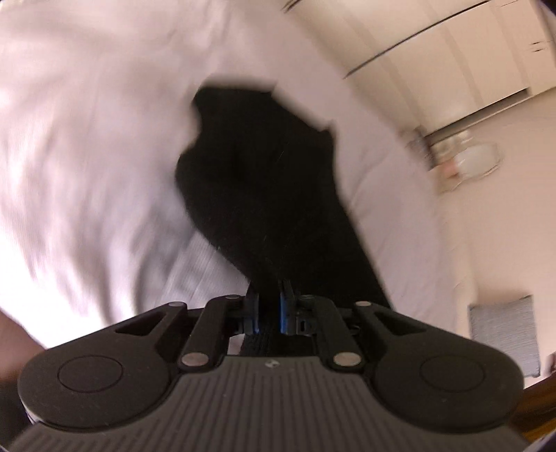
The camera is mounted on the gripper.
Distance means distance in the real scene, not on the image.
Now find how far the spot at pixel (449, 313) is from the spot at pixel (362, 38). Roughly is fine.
1828mm
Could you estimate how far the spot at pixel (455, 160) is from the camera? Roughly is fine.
1652mm
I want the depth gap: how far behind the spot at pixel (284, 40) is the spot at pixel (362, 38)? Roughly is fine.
789mm
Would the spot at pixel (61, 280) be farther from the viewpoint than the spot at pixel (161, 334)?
yes
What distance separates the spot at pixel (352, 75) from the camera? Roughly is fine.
1699mm
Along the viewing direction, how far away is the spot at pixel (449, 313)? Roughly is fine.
795mm
